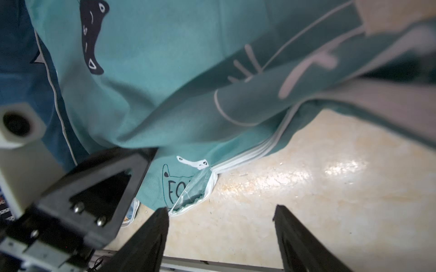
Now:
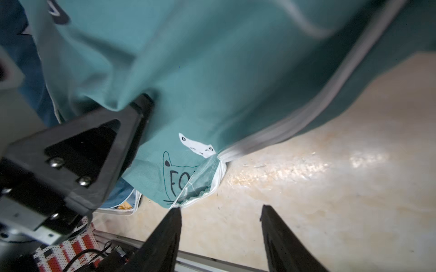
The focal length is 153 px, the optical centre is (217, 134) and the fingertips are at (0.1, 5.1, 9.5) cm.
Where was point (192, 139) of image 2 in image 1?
[188, 159]
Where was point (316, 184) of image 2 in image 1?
[284, 187]
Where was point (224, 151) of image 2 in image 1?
[216, 166]
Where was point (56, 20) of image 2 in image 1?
[92, 71]
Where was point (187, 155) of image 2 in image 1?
[183, 167]
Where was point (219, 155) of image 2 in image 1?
[212, 168]
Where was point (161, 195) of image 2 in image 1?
[160, 202]
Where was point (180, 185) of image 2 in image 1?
[177, 193]
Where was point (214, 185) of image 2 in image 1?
[207, 193]
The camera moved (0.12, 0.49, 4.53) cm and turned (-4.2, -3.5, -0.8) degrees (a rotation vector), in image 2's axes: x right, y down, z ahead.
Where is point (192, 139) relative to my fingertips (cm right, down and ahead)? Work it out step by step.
In image 1: (188, 159)
Lens distortion: small
With the camera's turn undone = (188, 159) rotated by (4.2, 3.5, 0.8) degrees = (198, 147)
Shift in y = 147 - 139 = 8 px, too small to triangulate
Estimated depth ~ 16.8 cm
Right of the camera = (x - centre x) * depth / focal length = (192 - 217) * 16.8 / 153 = -2.7 cm
Down from the camera = (y - centre y) * depth / focal length = (139 - 134) * 16.8 / 153 = 0.5 cm
Offset = (right, down, depth) - fingertips = (-2.7, 0.5, 16.8) - (0.1, 5.1, 9.5) = (-2.8, -4.6, 7.3) cm
Between the fingers? no
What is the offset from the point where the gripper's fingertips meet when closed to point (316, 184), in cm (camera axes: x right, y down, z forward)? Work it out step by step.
In image 1: (284, 187)
Lens distortion: small
With the camera's turn undone = (284, 187) rotated by (4.2, 3.5, 0.8) degrees = (293, 177)
Shift in x = 293 - 316 = -23 px
Pixels from centre = 293 - 217 = 76 px
Depth = (focal length * move right - pixels from centre * move ahead) / shift = (153 * 0.12 - 76 * 4.53) / (-23) = (18.36 - 344.28) / (-23) = -325.92 / (-23) = 14.2 cm
Right of the camera ~ 9.2 cm
Down from the camera ~ 4.3 cm
Offset = (right, down, depth) - fingertips = (9.2, 4.3, 14.2) - (0.1, 5.1, 9.5) = (9.1, -0.8, 4.7) cm
Between the fingers? no
